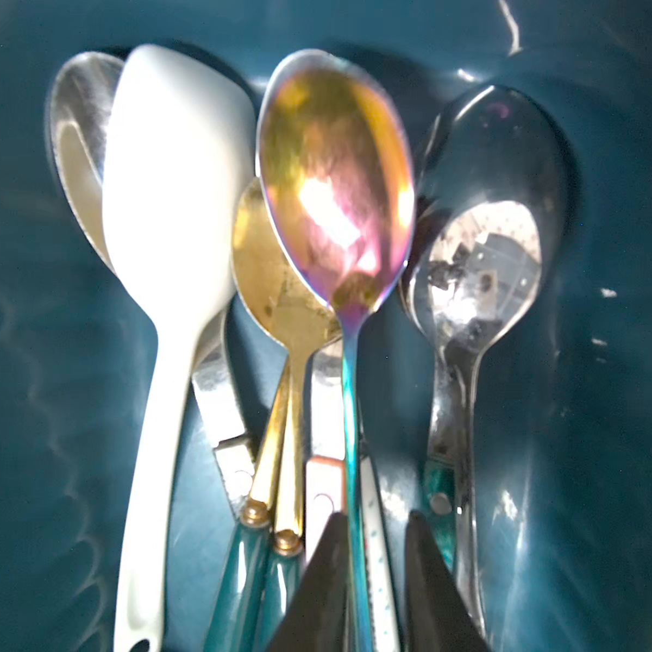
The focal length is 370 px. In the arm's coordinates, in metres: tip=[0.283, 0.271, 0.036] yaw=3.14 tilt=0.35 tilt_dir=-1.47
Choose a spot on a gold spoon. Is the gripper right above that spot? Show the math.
Gold spoon: pixel (278, 299)
Where the gripper would land: (366, 527)
Offset right in the image: about -0.023 m
Offset up in the image: about 0.056 m
Image right, in the arm's axes = (cos(yaw), sin(yaw)) = (cos(3.14), sin(3.14)) = (-1.000, 0.002)
Image up, in the arm's axes = (-sin(yaw), cos(yaw)) = (-0.002, -1.000)
Move = offset right * image right + offset up * image up = -0.023 * (-1.000, 0.002) + 0.056 * (-0.002, -1.000) = (0.023, -0.056) m
Goal = tip + move = (0.283, 0.271) + (0.023, -0.056) = (0.306, 0.215) m
Length of the move = sqrt(0.023^2 + (-0.056)^2) = 0.061 m
Lined up (within 0.02 m)? 0.061 >= 0.02, so no
